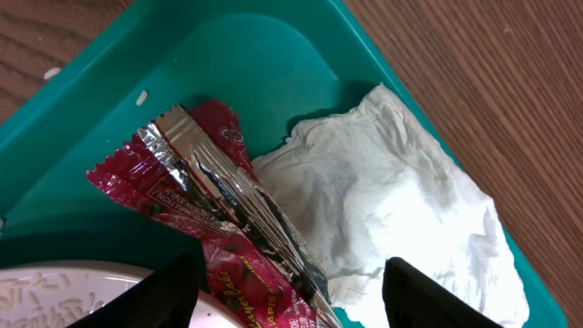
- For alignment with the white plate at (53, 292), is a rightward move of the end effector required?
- no
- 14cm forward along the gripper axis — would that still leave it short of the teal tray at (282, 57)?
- no
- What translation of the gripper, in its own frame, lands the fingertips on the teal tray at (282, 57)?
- Move the gripper 0.3cm to the left, 5.8cm up and 5.8cm forward.
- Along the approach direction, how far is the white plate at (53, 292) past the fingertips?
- That'd be 0.6cm.
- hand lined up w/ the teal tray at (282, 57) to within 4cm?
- no
